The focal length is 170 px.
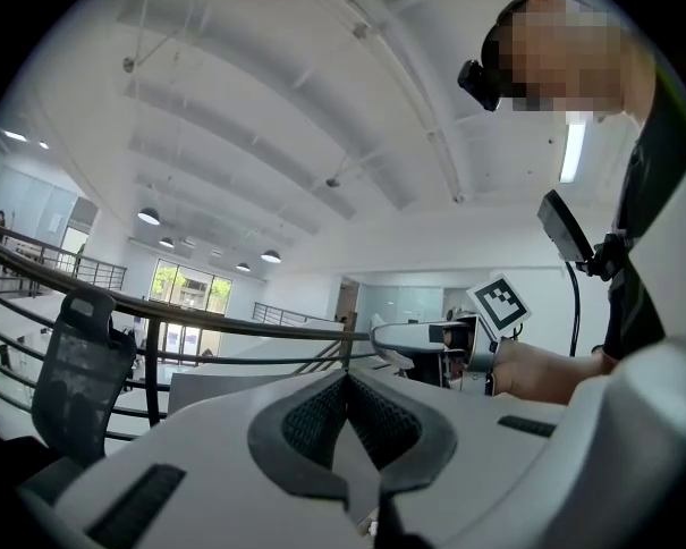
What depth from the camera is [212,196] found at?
13.518ft

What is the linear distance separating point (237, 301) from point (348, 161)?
6.70 m

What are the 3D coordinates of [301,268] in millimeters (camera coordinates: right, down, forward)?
(-1351, -206, 5465)

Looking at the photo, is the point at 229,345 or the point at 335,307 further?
the point at 229,345

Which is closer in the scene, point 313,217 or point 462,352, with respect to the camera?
point 462,352

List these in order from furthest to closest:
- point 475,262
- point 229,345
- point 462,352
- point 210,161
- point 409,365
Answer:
point 229,345, point 210,161, point 475,262, point 409,365, point 462,352

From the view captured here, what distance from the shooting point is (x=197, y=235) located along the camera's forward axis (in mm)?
5289

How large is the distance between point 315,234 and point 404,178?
328.8 cm

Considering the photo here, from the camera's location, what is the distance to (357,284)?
5871 millimetres

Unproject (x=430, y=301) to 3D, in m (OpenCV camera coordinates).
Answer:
(2.493, 0.746, 4.542)

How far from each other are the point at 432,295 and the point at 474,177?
10.672 feet

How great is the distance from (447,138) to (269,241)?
5.94 m

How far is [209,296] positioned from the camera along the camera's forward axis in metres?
6.26

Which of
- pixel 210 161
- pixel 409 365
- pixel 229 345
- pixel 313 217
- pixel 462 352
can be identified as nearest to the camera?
pixel 462 352

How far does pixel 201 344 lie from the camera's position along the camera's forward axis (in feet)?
21.08

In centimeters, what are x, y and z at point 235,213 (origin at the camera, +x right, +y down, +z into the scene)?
(-347.0, -199.0, 495.0)

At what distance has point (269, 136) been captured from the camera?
2.52 m

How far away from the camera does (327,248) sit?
4863 millimetres

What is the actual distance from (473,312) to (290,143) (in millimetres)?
3641

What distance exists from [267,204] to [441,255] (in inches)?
174.90

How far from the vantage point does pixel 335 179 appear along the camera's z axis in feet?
7.58

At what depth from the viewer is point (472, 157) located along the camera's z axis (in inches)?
74.90

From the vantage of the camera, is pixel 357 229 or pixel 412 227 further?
pixel 357 229
